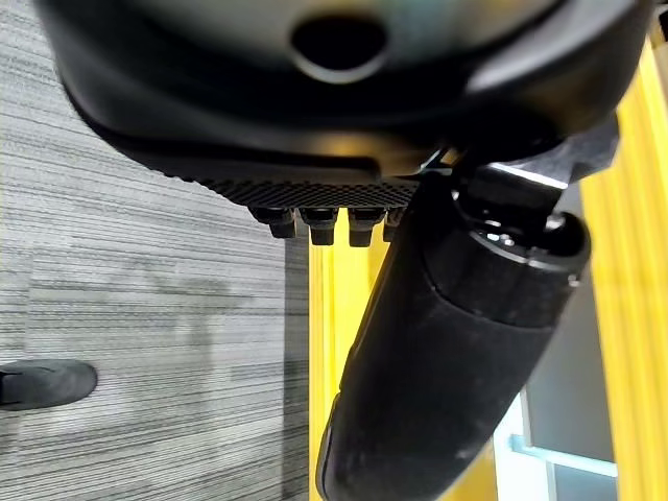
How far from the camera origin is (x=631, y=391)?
0.23 meters

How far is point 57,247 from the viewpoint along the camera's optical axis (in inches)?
19.37

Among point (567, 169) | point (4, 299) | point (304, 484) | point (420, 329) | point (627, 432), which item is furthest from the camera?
point (304, 484)

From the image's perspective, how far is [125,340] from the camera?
0.53 metres

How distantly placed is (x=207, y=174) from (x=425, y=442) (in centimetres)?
9.6

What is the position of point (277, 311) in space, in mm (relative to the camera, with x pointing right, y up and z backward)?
(-157, -107, -690)

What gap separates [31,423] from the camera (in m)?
0.45

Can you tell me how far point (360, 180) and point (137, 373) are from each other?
0.61 metres

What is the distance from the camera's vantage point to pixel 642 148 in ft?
0.79

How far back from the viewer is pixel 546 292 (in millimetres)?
72

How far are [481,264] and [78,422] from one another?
649 millimetres

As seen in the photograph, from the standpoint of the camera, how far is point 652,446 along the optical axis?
219 millimetres

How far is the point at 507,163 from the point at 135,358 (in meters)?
0.64

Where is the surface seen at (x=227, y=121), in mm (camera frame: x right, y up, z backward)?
(-22, 25, -57)

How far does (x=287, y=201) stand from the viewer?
3.90 inches

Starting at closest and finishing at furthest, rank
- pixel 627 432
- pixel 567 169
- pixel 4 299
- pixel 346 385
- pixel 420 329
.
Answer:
pixel 567 169 < pixel 420 329 < pixel 346 385 < pixel 627 432 < pixel 4 299

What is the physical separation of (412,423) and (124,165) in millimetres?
660

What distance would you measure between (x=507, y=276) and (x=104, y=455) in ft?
2.18

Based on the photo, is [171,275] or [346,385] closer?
[346,385]

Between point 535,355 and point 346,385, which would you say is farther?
point 346,385

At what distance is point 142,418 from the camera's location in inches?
20.69

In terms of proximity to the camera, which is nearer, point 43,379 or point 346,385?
point 346,385

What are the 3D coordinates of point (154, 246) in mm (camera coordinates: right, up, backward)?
(-349, 29, -569)
